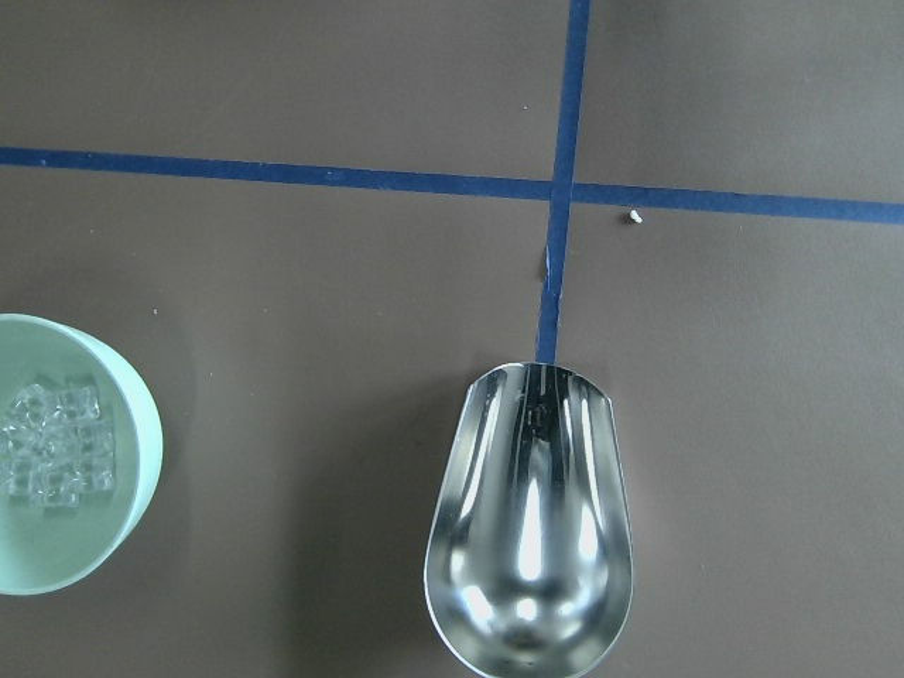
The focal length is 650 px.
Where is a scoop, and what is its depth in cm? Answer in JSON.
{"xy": [528, 572], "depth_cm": 31.4}
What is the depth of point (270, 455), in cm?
35.6
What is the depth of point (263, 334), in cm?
35.5
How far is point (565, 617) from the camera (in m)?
0.309
